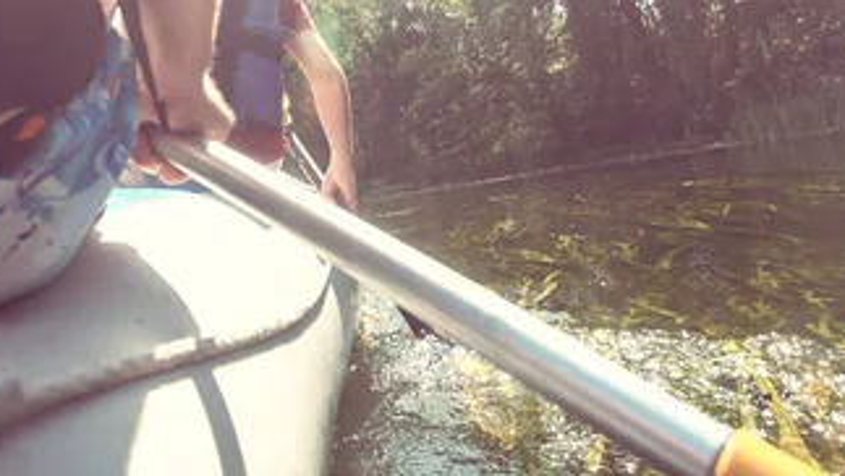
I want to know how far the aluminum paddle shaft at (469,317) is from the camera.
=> About 66.2 centimetres
